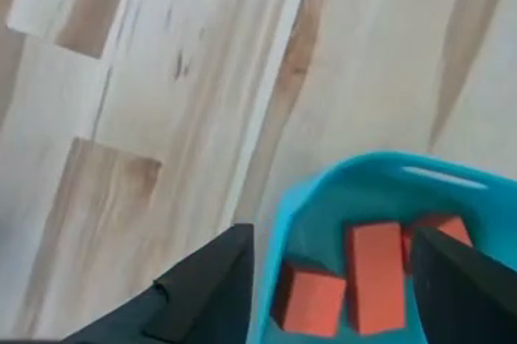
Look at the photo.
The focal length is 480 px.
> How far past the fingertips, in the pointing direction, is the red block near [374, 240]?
The red block near [374, 240] is 14.0 centimeters ahead.
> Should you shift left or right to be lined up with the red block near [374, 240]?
It's right for the red block near [374, 240].
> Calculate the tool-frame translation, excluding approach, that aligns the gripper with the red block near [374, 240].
You'd move 3.2 centimeters right and 7.4 centimeters down.
